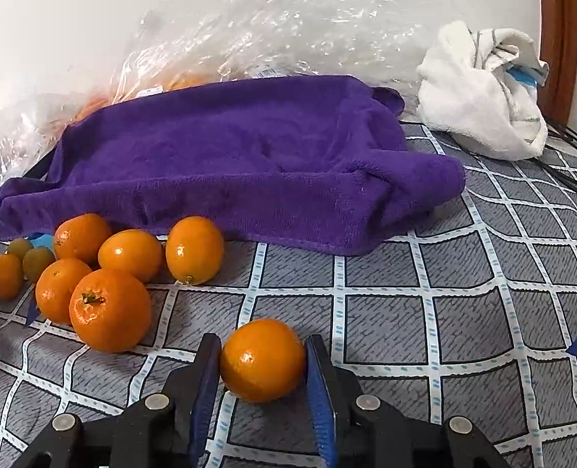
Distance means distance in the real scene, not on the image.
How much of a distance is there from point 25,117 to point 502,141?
61.2 centimetres

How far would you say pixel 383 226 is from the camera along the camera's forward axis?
0.528 ft

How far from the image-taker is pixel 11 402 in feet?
0.331

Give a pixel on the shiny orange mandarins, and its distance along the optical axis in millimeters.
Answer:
(110, 310), 115 millimeters

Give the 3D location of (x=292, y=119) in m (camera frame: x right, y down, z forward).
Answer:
(0.006, -0.111, 0.291)

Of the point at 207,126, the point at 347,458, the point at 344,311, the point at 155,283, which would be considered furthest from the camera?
the point at 207,126

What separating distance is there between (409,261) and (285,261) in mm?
66

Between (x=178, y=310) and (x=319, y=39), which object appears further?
(x=319, y=39)

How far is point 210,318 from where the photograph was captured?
0.142 metres

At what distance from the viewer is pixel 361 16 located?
0.329m

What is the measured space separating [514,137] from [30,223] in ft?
1.365

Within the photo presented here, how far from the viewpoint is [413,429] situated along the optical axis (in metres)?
0.066

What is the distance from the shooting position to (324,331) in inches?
5.12

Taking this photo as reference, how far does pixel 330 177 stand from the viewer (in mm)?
153

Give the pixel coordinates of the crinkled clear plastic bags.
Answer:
(282,21)

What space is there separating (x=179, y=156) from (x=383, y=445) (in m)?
0.266

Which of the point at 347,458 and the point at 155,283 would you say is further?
the point at 155,283

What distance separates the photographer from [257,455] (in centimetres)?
9.4

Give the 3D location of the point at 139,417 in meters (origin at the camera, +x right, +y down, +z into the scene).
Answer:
(-0.036, 0.045, 0.061)
